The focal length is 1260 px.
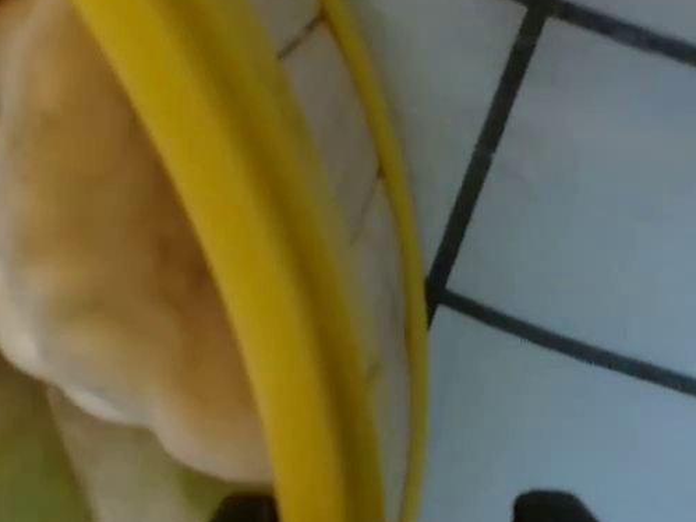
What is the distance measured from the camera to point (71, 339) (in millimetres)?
115

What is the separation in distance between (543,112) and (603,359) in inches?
1.34

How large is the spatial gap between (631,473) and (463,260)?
38mm

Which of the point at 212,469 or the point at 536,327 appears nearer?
the point at 212,469

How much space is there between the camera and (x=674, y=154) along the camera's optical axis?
0.158 meters

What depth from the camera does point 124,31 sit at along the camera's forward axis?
0.278 ft

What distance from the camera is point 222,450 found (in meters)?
0.121

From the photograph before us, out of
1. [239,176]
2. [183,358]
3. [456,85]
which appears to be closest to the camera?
[239,176]

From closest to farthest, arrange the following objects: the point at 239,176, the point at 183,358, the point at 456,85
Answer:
1. the point at 239,176
2. the point at 183,358
3. the point at 456,85

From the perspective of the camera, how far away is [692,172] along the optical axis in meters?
0.158

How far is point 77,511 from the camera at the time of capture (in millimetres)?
140

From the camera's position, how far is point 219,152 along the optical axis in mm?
88

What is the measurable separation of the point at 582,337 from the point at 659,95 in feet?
0.109

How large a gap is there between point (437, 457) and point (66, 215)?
0.077 metres

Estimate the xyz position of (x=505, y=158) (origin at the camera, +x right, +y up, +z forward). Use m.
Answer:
(0.020, 0.013, 0.160)

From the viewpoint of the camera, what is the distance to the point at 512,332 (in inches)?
6.59

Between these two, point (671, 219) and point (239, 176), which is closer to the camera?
point (239, 176)

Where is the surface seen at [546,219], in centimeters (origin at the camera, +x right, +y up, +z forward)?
(2.5, 0.5, 16.2)

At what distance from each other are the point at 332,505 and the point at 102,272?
0.033m

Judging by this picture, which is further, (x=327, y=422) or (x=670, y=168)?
(x=670, y=168)

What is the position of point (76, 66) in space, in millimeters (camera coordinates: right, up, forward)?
(-24, 17, 114)

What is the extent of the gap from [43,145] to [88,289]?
0.013m

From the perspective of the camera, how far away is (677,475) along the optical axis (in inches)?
6.76
